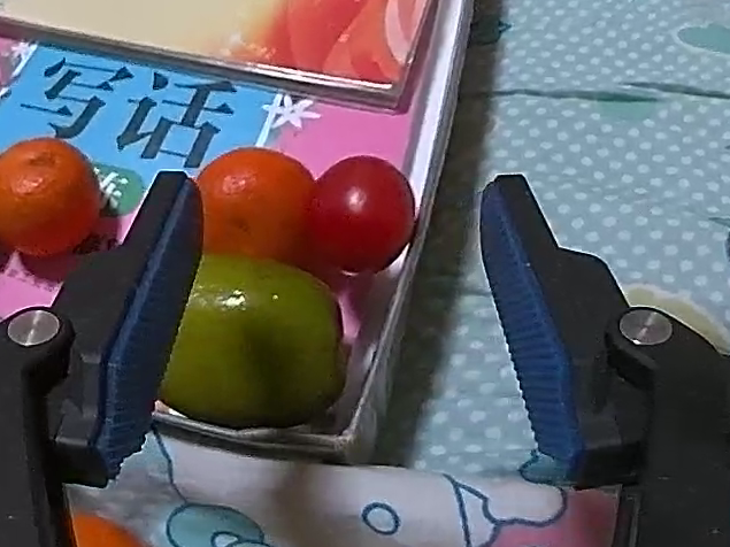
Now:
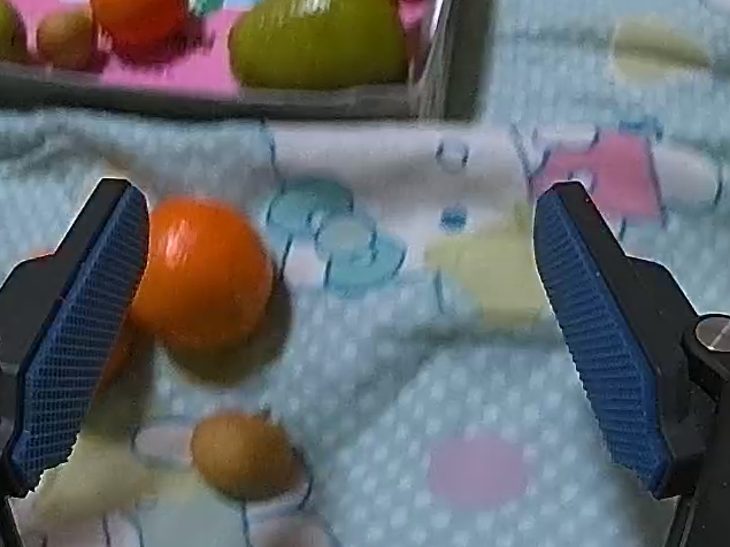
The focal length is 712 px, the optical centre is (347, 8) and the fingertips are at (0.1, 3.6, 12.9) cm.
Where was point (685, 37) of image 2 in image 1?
[702, 316]
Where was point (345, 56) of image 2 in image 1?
[263, 387]
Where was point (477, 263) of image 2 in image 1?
out of view
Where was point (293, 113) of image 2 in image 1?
[198, 434]
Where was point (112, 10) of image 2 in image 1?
[7, 222]
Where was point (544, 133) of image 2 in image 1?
[497, 507]
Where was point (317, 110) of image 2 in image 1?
[227, 438]
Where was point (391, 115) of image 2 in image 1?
[314, 456]
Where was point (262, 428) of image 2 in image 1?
out of view
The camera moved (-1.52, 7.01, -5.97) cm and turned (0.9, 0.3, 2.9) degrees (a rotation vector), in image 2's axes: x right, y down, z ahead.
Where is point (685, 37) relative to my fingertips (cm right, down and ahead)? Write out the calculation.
Same point in image 1: (702, 316)
Lens distortion: too large to triangulate
Depth by eye ≈ 21.8 cm
Right of the camera ≈ 11.3 cm
Down from the camera ≈ 1.0 cm
From the fingertips = (right, down, depth) − fingertips = (11.3, 1.0, 21.8) − (0.1, 3.6, 12.9) = (11.2, -2.6, 8.9) cm
Is that point where the fingertips would close? no
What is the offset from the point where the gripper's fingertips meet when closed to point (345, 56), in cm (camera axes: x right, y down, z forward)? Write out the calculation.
Same point in image 1: (263, 387)
Lens distortion: too large to triangulate
Depth by eye ≈ 19.4 cm
Right of the camera = (x − centre x) × depth / focal length = (345 − 347) × 19.4 / 712 = -0.1 cm
Down from the camera = (y − centre y) × depth / focal length = (56 − 8) × 19.4 / 712 = 1.3 cm
From the fingertips = (right, down, depth) − fingertips = (-0.1, 1.3, 19.4) − (0.1, 3.6, 12.9) = (-0.2, -2.3, 6.5) cm
Is that point where the fingertips would close? no
